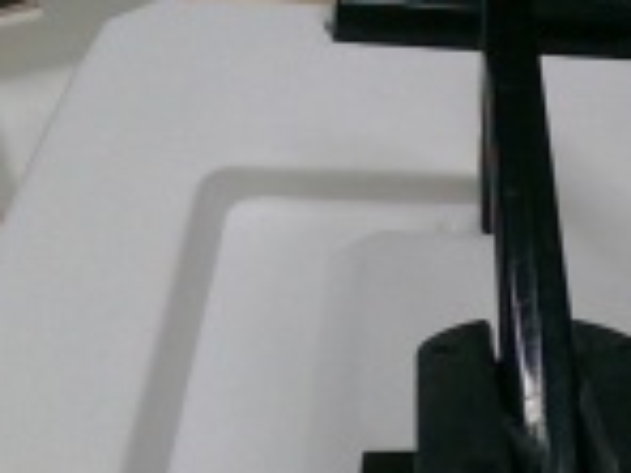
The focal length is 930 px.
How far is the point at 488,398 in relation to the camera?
0.089m

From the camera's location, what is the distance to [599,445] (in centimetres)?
7.7

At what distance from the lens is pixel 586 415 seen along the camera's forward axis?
0.084 m

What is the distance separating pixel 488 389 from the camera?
0.298 ft

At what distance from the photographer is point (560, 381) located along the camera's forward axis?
0.087m
